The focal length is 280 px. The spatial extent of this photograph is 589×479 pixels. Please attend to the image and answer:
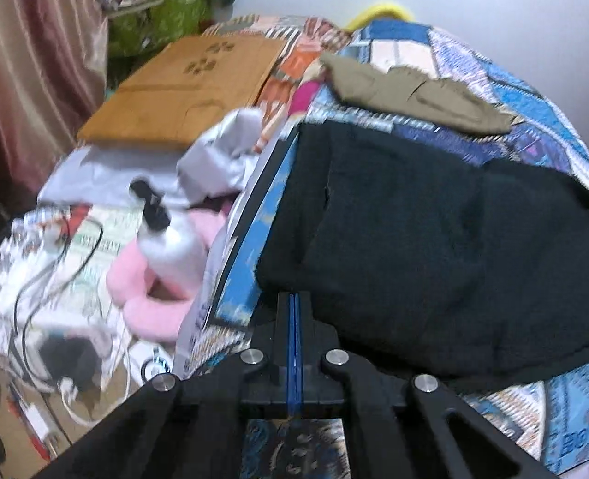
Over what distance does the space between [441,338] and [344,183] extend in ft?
0.351

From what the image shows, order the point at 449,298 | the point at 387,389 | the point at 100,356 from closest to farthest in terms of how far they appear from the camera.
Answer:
the point at 387,389 < the point at 449,298 < the point at 100,356

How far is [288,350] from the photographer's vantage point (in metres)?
0.082

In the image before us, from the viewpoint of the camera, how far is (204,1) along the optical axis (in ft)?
3.536

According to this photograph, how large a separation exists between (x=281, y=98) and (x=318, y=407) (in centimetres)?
57.4

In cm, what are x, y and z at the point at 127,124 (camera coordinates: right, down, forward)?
(-29.3, -19.9, 40.6)

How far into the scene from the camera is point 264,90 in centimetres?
53.5

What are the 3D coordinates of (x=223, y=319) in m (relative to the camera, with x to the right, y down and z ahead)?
(-0.040, 0.046, 0.155)

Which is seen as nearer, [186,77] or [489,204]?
[489,204]

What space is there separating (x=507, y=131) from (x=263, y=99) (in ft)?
1.551

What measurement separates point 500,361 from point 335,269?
11.5 cm

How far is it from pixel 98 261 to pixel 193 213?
0.170m

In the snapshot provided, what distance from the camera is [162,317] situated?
1.025 ft

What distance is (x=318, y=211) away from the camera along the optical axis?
0.519 ft

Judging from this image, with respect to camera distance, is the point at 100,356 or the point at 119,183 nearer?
the point at 100,356

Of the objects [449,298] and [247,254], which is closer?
[449,298]

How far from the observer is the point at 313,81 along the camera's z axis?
1.492 feet

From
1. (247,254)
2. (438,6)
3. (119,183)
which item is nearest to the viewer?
(247,254)

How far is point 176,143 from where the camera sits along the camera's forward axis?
39.5cm

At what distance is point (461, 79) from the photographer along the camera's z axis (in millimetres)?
526

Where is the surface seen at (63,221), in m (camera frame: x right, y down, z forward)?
(-0.435, -0.030, 0.401)

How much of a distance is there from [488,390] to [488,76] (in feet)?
2.675

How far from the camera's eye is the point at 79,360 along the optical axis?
0.245 metres
